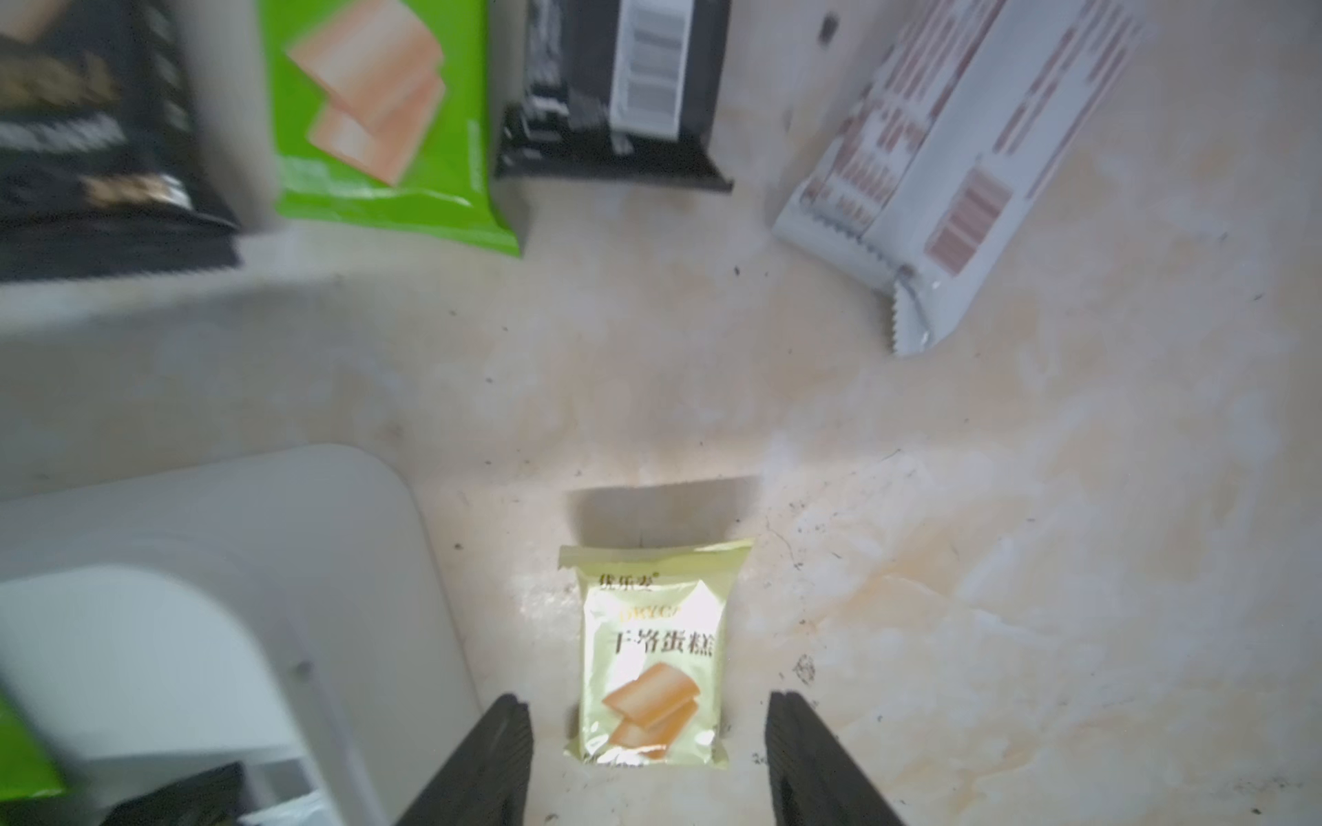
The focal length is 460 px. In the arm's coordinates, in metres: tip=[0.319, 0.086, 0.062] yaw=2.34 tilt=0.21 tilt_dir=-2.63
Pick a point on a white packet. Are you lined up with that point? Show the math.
White packet: pixel (952, 142)
Spot straight below the gripper: (648, 590)
Error right in the image ≈ 0.068 m
Error up in the image ≈ 0.106 m
Image right, in the arm's axes = (cos(yaw), sin(yaw)) = (cos(2.34), sin(2.34)) = (-0.696, 0.718)
Image up, in the arm's axes = (-sin(yaw), cos(yaw)) = (-0.718, -0.696)
Move = error right × image right + error up × image up = 0.068 × (-0.696, 0.718) + 0.106 × (-0.718, -0.696) = (-0.123, -0.025) m
Goal = tip + move = (0.319, 0.086) + (-0.123, -0.025) = (0.196, 0.061) m
Distance to move = √((-0.123)² + (-0.025)²) = 0.126 m
Lined up (within 0.02 m)? 0.126 ≥ 0.02, so no
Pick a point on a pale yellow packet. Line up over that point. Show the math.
Pale yellow packet: pixel (654, 652)
Spot straight below the gripper: (648, 590)
Error right in the image ≈ 0.002 m
Error up in the image ≈ -0.019 m
Image right, in the arm's axes = (cos(yaw), sin(yaw)) = (cos(2.34), sin(2.34)) = (-0.696, 0.718)
Image up, in the arm's axes = (-sin(yaw), cos(yaw)) = (-0.718, -0.696)
Move = error right × image right + error up × image up = 0.002 × (-0.696, 0.718) + (-0.019) × (-0.718, -0.696) = (0.012, 0.015) m
Goal = tip + move = (0.319, 0.086) + (0.012, 0.015) = (0.331, 0.101) m
Distance to move = √(0.012² + 0.015²) = 0.019 m
Already lined up (within 0.02 m)? 0.019 < 0.02, so yes
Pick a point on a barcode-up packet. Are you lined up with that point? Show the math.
Barcode-up packet: pixel (628, 93)
Spot straight below the gripper: (648, 590)
Error right in the image ≈ -0.005 m
Error up in the image ≈ 0.111 m
Image right, in the arm's axes = (cos(yaw), sin(yaw)) = (cos(2.34), sin(2.34)) = (-0.696, 0.718)
Image up, in the arm's axes = (-sin(yaw), cos(yaw)) = (-0.718, -0.696)
Move = error right × image right + error up × image up = -0.005 × (-0.696, 0.718) + 0.111 × (-0.718, -0.696) = (-0.076, -0.081) m
Goal = tip + move = (0.319, 0.086) + (-0.076, -0.081) = (0.243, 0.005) m
Distance to move = √((-0.076)² + (-0.081)²) = 0.111 m
Lined up (within 0.02 m)? 0.111 ≥ 0.02, so no
